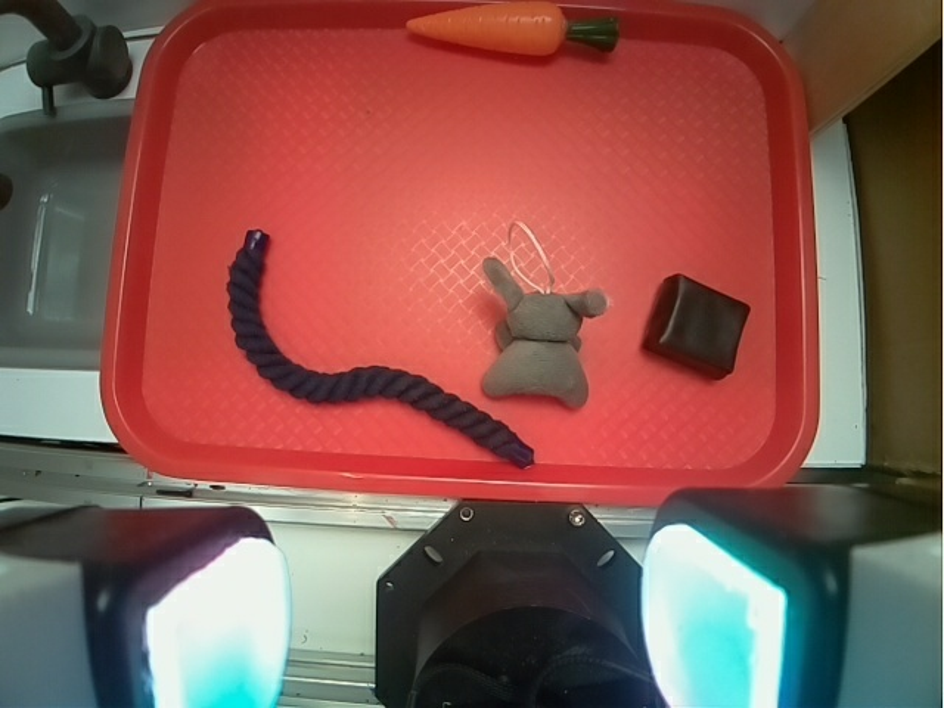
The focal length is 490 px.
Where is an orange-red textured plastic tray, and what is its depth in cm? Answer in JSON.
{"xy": [368, 132], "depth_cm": 29.7}
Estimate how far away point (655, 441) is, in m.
0.279
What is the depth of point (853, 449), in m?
0.276
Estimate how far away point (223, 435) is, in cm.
28.7
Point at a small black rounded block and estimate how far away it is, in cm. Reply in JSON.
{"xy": [696, 325], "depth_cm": 26.5}
